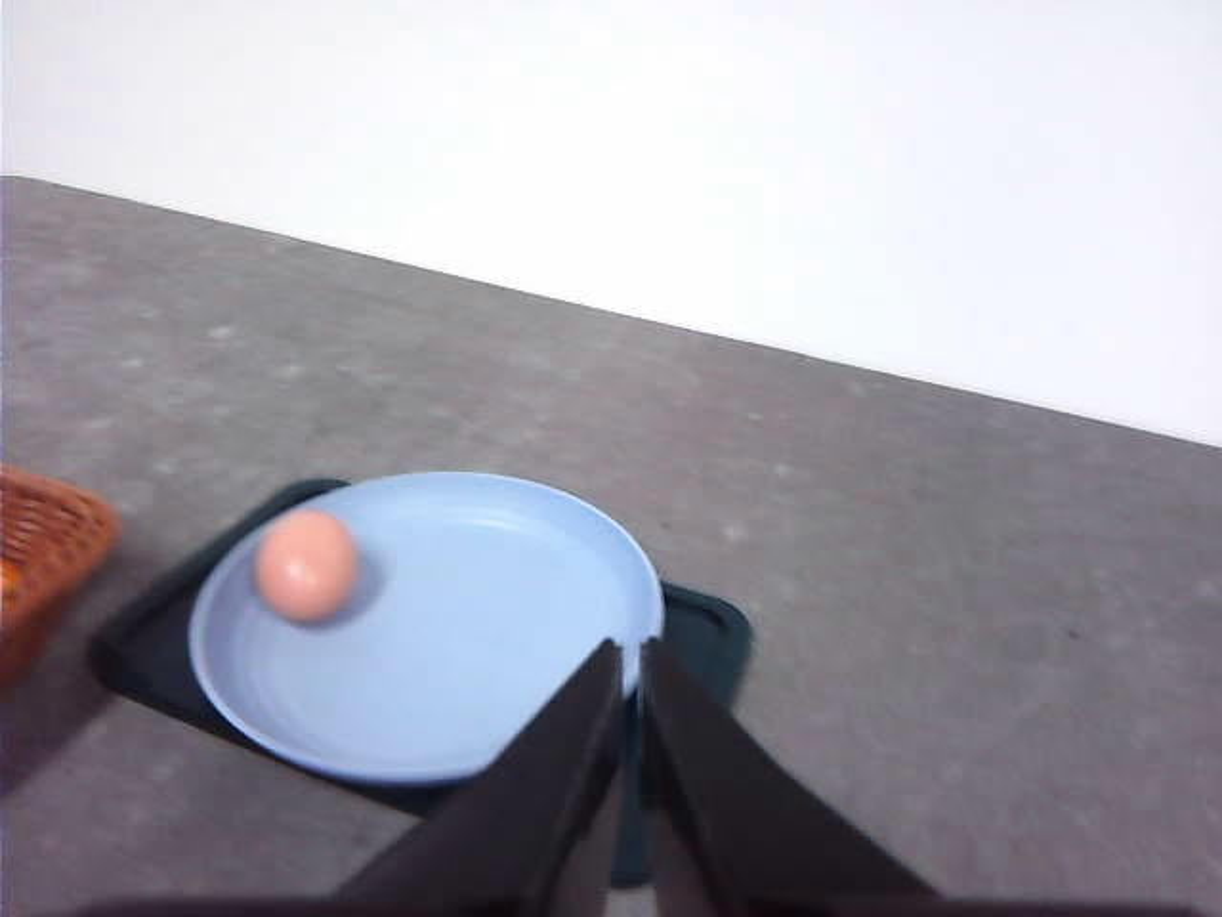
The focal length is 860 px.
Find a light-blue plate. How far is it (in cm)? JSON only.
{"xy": [493, 581], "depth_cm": 42.8}
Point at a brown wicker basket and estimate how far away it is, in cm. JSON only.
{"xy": [62, 530], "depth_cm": 36.2}
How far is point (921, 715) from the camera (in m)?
0.401
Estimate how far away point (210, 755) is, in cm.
33.9
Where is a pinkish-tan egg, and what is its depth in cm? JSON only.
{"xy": [308, 562], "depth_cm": 37.9}
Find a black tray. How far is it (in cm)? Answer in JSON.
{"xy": [138, 650], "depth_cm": 37.4}
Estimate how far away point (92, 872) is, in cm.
29.3
